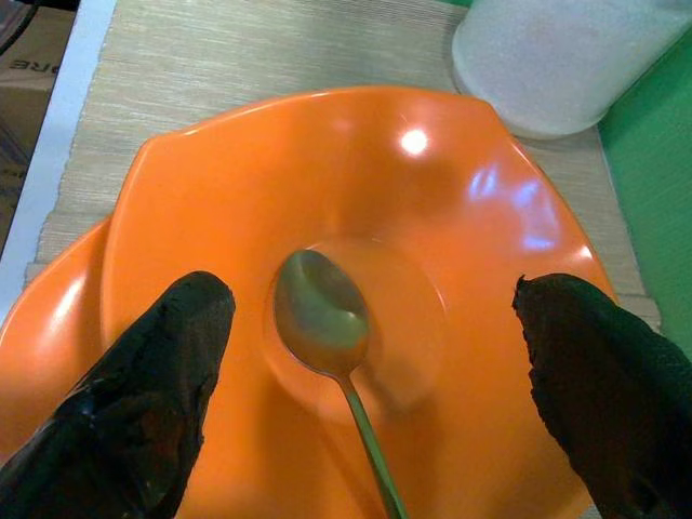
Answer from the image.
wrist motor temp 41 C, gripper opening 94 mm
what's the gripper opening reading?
94 mm
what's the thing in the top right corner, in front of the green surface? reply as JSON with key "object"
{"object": "white cylindrical object"}
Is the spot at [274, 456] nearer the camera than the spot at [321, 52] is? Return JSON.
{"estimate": true}
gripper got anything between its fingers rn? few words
no, not holding anything
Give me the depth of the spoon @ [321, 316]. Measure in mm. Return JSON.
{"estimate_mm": 179}
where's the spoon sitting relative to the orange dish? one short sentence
The spoon is in the orange dish.
